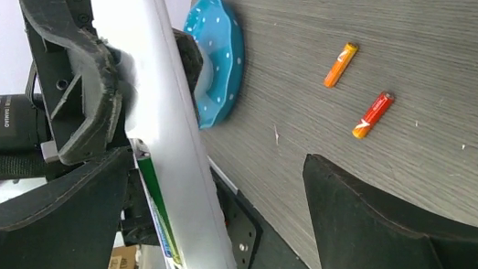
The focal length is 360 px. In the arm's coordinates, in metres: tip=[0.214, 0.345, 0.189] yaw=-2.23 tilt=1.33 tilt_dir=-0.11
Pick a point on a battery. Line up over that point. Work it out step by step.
Battery: at (386, 99)
Going straight down, the gripper lands at: (215, 158)
Error right in the image ≈ -0.047 m, ignoring height (the point only appears right of the landing spot because of the viewpoint)
Error up in the image ≈ 0.042 m
Image right, in the arm's axes = (cos(yaw), sin(yaw)) = (cos(-2.23), sin(-2.23)) = (-0.612, -0.790)
Image up, in the arm's axes = (-sin(yaw), cos(yaw)) = (0.790, -0.612)
Move = error right × image right + error up × image up = -0.047 × (-0.612, -0.790) + 0.042 × (0.790, -0.612) = (0.062, 0.011) m
New position = tip + move = (0.214, 0.345) + (0.062, 0.011) = (0.276, 0.356) m
Distance to move = √(0.062² + 0.011²) = 0.063 m
Lined up to begin with (within 0.02 m)? 0.063 ≥ 0.02, so no
